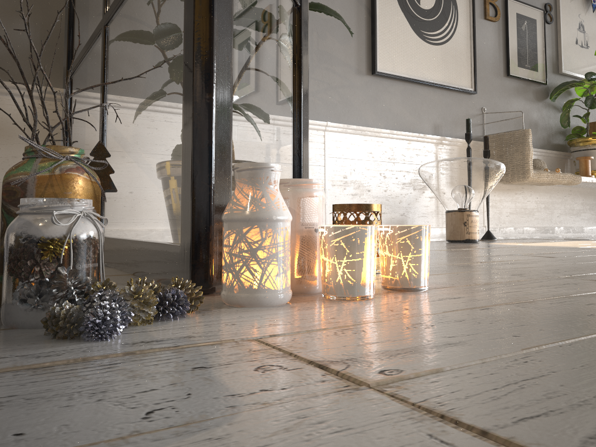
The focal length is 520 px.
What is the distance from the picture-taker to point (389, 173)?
2767 millimetres

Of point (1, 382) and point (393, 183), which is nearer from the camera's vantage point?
point (1, 382)

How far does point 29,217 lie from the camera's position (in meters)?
0.51

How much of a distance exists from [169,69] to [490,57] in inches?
112

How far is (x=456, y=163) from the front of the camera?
2500mm

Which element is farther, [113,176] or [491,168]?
[491,168]

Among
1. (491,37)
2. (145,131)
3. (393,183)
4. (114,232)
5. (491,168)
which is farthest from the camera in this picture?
(491,37)

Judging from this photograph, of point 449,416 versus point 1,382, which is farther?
point 1,382

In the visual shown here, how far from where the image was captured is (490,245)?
2.38 m

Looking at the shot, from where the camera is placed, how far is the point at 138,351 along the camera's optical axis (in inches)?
16.4

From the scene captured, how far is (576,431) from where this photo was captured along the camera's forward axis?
26cm

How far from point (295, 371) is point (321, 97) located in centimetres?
229

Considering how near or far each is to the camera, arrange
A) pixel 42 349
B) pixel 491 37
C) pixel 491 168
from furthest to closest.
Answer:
pixel 491 37 > pixel 491 168 > pixel 42 349

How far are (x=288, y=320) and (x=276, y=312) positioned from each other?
53 millimetres

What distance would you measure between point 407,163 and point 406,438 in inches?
106

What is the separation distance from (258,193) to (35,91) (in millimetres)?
1559

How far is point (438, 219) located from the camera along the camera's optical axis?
2.96 meters

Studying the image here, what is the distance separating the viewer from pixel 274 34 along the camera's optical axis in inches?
42.2

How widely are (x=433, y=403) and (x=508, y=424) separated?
0.14 ft

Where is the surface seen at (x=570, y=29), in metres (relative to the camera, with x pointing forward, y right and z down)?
(3.68, 1.98, -1.41)

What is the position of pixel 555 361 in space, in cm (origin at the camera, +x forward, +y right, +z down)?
(40, 19, 10)

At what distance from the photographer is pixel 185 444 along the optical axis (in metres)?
0.25

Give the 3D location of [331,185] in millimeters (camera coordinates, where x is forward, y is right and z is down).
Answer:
(2564, 167, -188)
